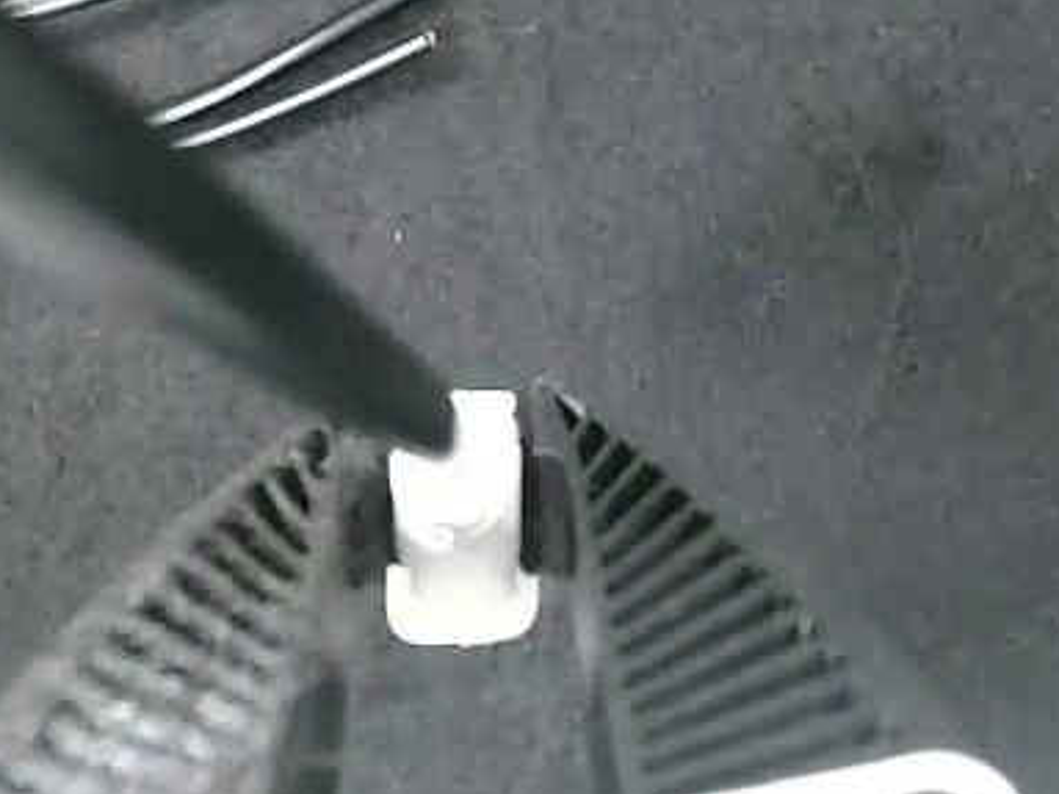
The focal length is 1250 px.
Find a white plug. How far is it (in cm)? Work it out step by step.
Location: (454, 543)
Edges: (394, 518), (521, 518)
Apparent size = 521 - 394 = 127 px
True size ≈ 1.2 cm
Depth = focal length · true size / apparent size = 1250 · 1.2 / 127 = 11.8 cm
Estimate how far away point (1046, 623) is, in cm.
16.7
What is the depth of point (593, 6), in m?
0.191
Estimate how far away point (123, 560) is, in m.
0.193
